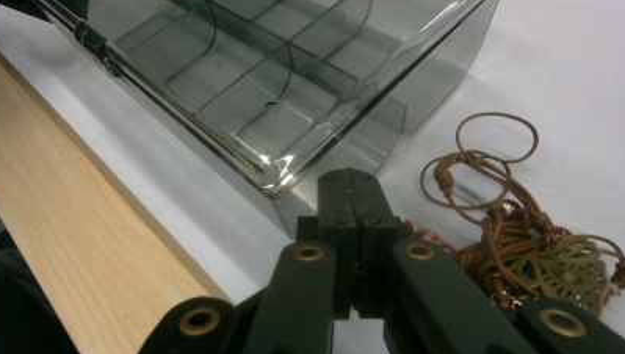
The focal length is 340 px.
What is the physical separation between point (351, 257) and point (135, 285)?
0.379 ft

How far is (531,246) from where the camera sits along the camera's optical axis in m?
0.103

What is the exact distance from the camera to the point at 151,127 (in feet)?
0.543

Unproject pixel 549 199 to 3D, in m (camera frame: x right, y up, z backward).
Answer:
(0.088, -0.008, -0.126)

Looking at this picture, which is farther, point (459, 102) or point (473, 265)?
point (459, 102)

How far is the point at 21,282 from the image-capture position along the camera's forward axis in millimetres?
250

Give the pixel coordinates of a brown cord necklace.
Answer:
(519, 237)

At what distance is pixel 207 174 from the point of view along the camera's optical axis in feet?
0.486

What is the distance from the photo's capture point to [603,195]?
0.124 m

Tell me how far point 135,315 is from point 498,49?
20.6 centimetres

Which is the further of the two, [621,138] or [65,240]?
[65,240]

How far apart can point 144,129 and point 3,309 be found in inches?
6.68

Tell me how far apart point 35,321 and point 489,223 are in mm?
267

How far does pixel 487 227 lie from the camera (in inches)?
4.05

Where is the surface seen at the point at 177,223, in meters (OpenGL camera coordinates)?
(-0.054, -0.019, -0.137)

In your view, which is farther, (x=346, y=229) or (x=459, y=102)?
(x=459, y=102)

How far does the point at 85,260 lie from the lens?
157mm

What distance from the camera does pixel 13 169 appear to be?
19.1cm
